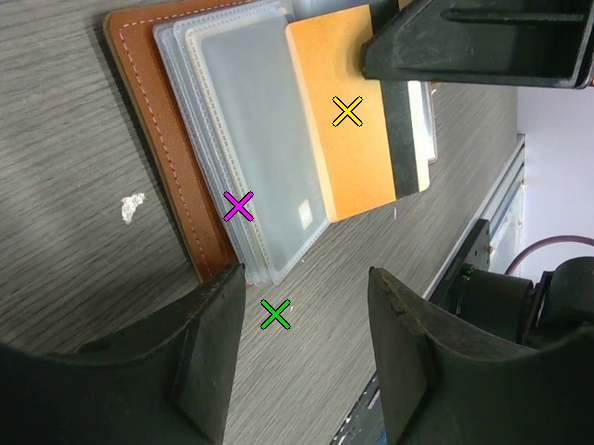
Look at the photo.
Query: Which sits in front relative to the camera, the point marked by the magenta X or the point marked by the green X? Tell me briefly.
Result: Closer: the point marked by the magenta X
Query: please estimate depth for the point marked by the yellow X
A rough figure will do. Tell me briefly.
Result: Depth: 6 inches.
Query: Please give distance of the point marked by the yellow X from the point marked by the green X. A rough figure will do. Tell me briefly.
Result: About 4 inches, straight-line.
